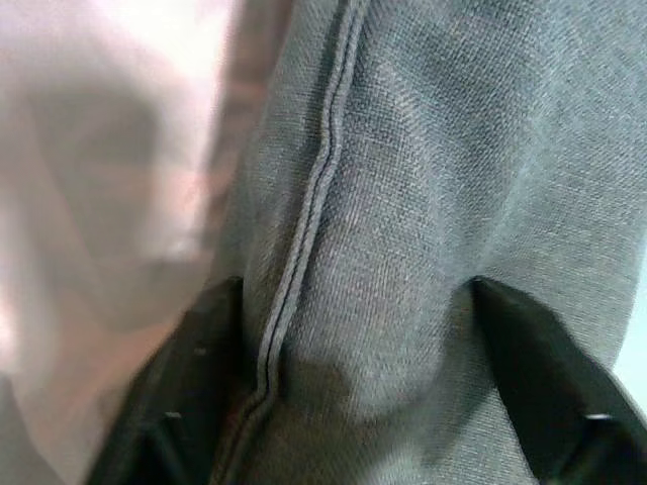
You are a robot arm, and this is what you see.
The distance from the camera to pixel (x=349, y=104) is 7.4 centimeters.
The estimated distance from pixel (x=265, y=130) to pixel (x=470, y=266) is 5.8 centimeters.
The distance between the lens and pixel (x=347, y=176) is 7.5 centimeters.
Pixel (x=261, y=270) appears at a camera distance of 8.0 centimeters.
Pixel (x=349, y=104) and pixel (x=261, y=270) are 3.5 centimeters apart.
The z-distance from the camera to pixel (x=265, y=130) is 8.5 centimeters.
